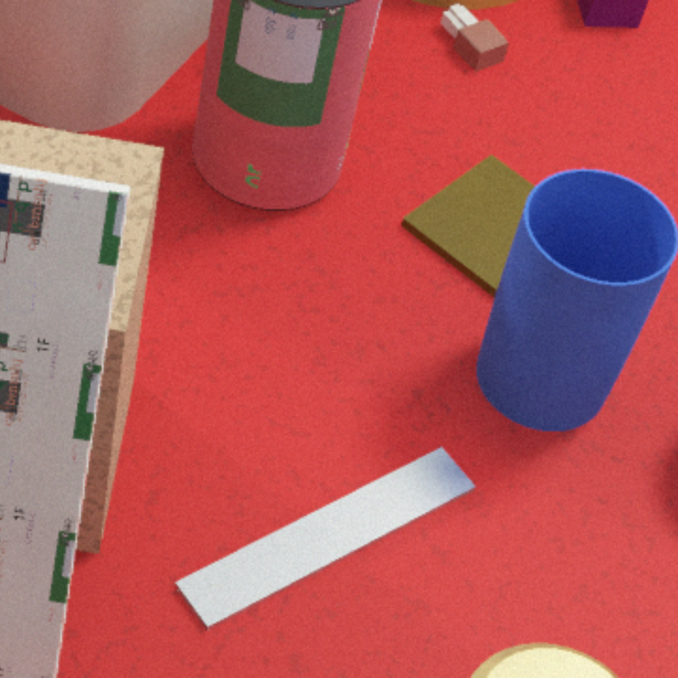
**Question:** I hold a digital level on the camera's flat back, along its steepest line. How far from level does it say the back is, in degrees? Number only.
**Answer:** 40

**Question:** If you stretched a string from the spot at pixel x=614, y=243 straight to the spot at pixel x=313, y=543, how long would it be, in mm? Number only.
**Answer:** 168

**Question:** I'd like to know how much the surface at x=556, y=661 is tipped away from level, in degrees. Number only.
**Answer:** 0

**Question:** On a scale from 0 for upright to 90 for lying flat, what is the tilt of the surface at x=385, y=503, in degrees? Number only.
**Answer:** 90

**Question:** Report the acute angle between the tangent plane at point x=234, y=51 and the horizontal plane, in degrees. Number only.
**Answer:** 90

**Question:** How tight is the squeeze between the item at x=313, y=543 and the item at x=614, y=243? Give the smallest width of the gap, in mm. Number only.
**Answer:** 33

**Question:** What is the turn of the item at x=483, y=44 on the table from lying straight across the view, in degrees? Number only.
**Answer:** 56

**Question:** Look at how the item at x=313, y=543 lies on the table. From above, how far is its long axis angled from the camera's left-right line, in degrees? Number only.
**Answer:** 36

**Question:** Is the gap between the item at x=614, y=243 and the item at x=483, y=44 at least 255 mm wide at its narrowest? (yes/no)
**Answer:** no

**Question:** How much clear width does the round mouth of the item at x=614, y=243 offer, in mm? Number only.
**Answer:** 55

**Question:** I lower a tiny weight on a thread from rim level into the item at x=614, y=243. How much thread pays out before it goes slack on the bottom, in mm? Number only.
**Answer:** 86

